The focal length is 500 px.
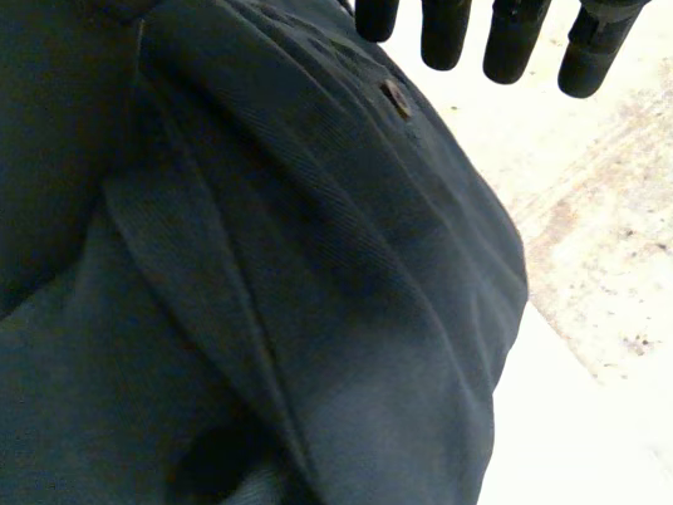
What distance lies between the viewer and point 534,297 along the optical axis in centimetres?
65.9

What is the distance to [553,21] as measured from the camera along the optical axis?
0.691 metres

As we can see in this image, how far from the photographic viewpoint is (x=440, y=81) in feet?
2.553

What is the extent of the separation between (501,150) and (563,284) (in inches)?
8.31

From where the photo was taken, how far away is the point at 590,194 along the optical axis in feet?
2.092

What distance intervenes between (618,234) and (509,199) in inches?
5.85

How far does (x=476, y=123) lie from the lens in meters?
0.737

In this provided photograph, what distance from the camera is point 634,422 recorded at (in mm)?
578

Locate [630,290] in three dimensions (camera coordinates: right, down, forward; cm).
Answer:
(36.5, 4.7, 59.9)

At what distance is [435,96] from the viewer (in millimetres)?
779

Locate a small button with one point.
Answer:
(394, 98)

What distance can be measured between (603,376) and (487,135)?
366 millimetres

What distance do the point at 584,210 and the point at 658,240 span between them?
9.3 centimetres

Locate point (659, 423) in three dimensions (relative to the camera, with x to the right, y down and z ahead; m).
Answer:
(0.379, 0.201, 0.565)

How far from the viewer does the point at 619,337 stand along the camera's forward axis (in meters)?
0.600
